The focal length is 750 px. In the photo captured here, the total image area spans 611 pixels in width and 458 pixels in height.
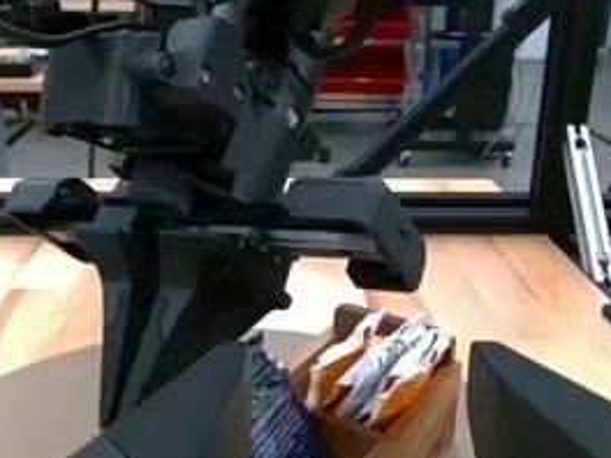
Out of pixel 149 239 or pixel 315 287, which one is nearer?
pixel 149 239

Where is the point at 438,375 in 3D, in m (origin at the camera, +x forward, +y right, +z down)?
(0.371, 0.066, 0.073)

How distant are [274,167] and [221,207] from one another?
0.089 feet

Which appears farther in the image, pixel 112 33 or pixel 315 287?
pixel 315 287

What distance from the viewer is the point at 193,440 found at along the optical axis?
0.241 feet

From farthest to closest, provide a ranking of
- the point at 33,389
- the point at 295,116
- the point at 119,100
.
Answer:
the point at 33,389, the point at 295,116, the point at 119,100

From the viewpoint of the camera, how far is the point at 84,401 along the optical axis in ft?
1.442

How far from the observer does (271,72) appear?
11.65 inches

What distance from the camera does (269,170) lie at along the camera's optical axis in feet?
0.962

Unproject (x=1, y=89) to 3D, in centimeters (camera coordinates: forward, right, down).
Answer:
(184.7, -75.5, -34.6)

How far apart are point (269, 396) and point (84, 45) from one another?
0.163 m

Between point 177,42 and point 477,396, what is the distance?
19.0 centimetres

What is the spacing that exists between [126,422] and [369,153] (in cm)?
63.6

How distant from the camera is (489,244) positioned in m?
0.709

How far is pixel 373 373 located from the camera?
34.2cm

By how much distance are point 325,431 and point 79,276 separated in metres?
0.335

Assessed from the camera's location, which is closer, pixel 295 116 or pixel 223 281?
pixel 223 281

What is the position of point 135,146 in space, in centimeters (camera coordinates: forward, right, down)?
(28.0, -6.4, -3.0)

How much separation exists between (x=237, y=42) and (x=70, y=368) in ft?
0.928

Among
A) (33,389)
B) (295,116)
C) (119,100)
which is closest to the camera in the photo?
(119,100)

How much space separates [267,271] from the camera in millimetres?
284

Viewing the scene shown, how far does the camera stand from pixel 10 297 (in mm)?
572

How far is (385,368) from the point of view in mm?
350
